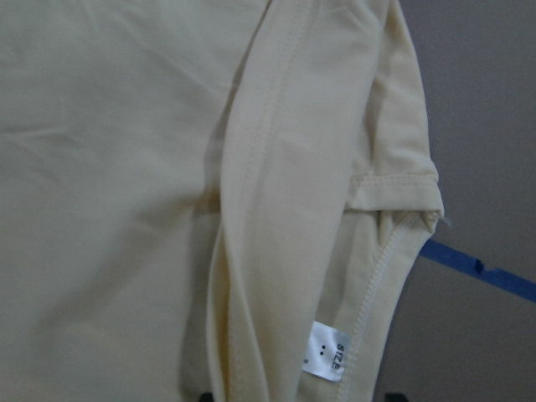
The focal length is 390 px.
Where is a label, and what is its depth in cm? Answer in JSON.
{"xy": [328, 353], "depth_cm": 16.6}
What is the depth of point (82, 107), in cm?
17.2
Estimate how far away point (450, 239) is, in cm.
20.1
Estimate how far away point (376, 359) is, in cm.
17.0
